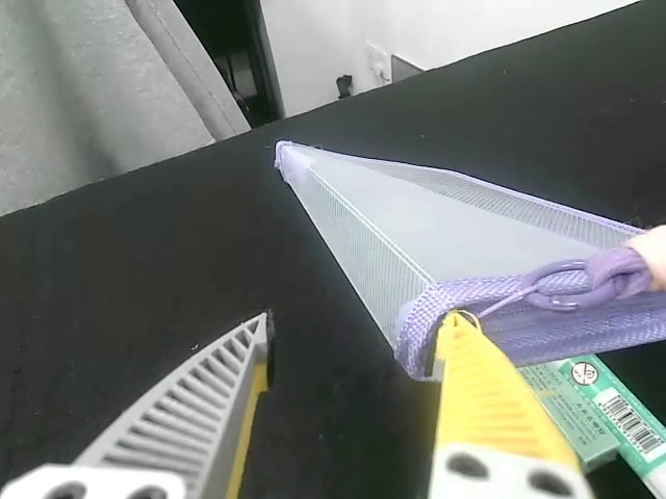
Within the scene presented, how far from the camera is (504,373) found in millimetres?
97

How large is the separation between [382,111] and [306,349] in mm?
257

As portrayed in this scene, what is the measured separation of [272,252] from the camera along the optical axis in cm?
31.8

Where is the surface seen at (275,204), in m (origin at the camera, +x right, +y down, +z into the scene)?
(-0.034, -0.029, 0.356)

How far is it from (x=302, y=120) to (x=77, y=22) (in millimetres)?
238

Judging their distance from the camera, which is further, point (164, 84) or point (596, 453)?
point (164, 84)

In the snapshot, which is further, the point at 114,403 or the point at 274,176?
the point at 274,176

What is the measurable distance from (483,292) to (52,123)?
1.641 feet

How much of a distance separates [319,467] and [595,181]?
9.96 inches

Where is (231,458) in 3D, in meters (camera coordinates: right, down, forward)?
(-0.017, 0.042, 0.093)

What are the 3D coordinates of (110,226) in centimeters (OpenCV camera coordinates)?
(-16.5, -1.4, 37.3)

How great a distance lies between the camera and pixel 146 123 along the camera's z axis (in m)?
0.527

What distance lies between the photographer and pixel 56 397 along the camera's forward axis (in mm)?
260

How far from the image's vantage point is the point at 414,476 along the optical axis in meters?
0.200

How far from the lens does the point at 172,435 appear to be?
3.38 inches

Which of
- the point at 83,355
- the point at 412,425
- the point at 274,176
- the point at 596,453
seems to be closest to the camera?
the point at 596,453

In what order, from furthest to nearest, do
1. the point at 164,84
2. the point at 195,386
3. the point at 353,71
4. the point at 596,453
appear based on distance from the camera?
the point at 353,71
the point at 164,84
the point at 596,453
the point at 195,386

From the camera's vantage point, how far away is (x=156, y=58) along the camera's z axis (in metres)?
0.499

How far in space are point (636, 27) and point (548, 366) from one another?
45.0 cm

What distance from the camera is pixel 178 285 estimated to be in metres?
0.309

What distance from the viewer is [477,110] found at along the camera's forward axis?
15.86 inches

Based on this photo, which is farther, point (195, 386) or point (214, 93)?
point (214, 93)
